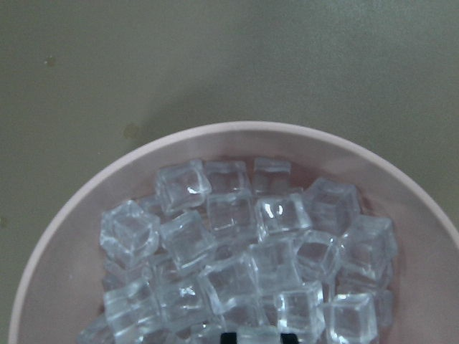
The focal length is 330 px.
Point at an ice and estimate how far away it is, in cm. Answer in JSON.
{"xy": [330, 201], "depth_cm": 17.2}
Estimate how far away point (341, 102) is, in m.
0.227
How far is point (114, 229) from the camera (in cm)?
17.0
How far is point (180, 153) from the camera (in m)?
0.154
